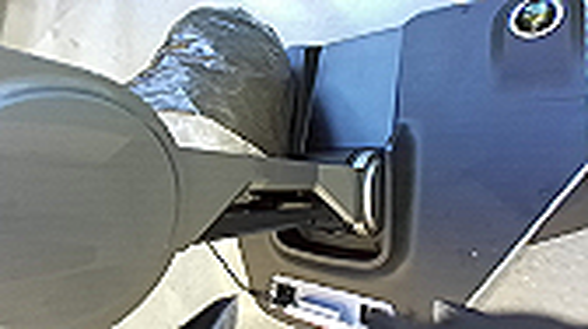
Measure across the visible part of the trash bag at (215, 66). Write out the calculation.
Real size ~ 18.7 cm
Opposite edges: (162, 47), (287, 94)
Size in pixels = sqrt((287 - 162)**2 + (94 - 47)**2) = 134 px
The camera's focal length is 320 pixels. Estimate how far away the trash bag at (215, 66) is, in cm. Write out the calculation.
Distance from the camera = focal length * real size / size in pixels = 320 * 18.7 / 134 = 44.7 cm
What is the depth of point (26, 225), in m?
0.132
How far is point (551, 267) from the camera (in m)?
0.590
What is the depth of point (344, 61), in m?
0.598
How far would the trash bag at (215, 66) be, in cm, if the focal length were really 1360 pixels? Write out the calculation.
Distance from the camera = focal length * real size / size in pixels = 1360 * 18.7 / 134 = 189.8 cm
